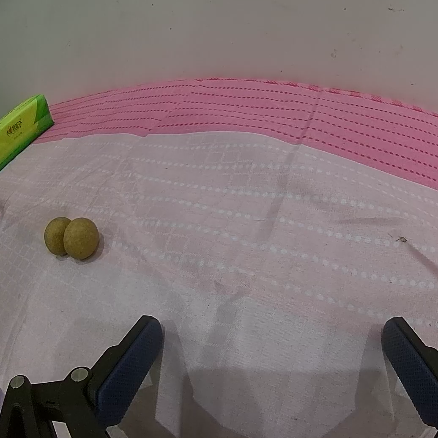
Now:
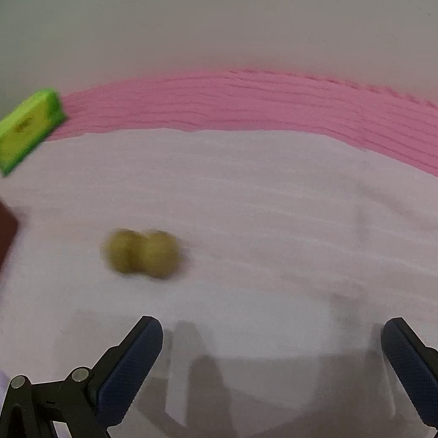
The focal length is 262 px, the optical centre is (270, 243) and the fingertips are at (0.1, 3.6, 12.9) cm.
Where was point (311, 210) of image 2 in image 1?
[227, 203]
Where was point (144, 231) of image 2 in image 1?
[73, 219]
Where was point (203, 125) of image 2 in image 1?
[156, 129]
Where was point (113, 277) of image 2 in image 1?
[54, 259]
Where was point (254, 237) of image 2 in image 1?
[166, 228]
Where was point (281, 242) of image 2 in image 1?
[189, 233]
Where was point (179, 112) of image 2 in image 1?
[140, 118]
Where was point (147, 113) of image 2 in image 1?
[115, 120]
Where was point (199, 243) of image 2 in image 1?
[121, 232]
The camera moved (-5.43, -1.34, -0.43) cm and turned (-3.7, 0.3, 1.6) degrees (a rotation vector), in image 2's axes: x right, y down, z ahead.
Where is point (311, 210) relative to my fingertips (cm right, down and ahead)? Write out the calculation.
Match in image 1: (227, 203)
Lens distortion: small
With the camera's turn undone = (227, 203) rotated by (3.7, -0.3, -1.6) degrees = (224, 187)
Shift in x = 224 − 311 = -87 px
Pixels from centre = 224 − 270 = -46 px
Depth = (focal length × move right − pixels from centre × move ahead) / shift = (262 × (-5.43) − (-46) × (-0.43)) / (-87) = (-1422.66 − 19.78) / (-87) = -1442.44 / (-87) = 16.6 cm
Right of the camera = (x − centre x) × depth / focal length = (311 − 270) × 16.6 / 262 = 2.6 cm
Down from the camera = (y − centre y) × depth / focal length = (210 − 243) × 16.6 / 262 = -2.1 cm
From the fingertips = (right, down, depth) − fingertips = (2.6, -2.1, 16.6) − (0.1, 3.6, 12.9) = (2.5, -5.7, 3.7) cm
Between the fingers? no
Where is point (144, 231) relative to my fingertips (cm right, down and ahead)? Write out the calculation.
Match in image 1: (73, 219)
Lens distortion: too large to triangulate
Depth ≈ 15.3 cm
Right of the camera ≈ -8.1 cm
Down from the camera ≈ -0.7 cm
From the fingertips = (right, down, depth) − fingertips = (-8.1, -0.7, 15.3) − (0.1, 3.6, 12.9) = (-8.2, -4.3, 2.4) cm
Between the fingers? no
